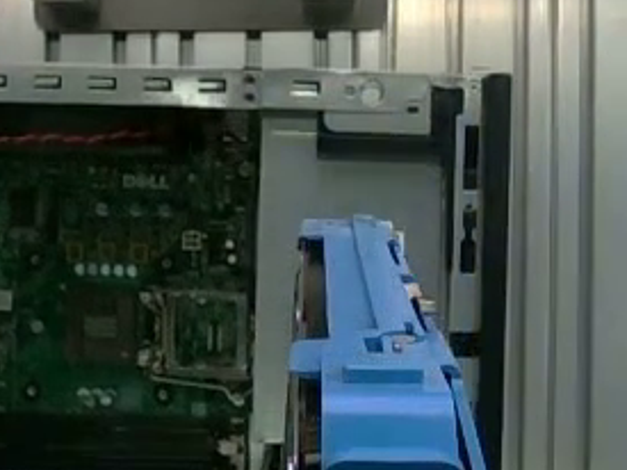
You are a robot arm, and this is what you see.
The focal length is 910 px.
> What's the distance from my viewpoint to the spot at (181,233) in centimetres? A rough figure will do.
51 centimeters.
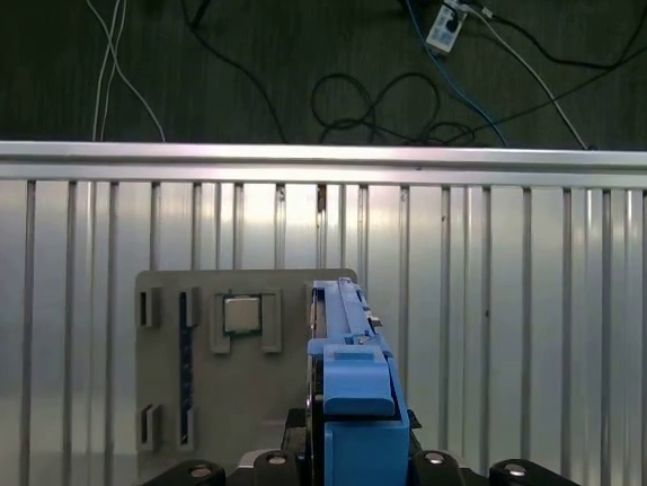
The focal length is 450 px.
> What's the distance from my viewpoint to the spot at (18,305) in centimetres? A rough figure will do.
42 centimeters.
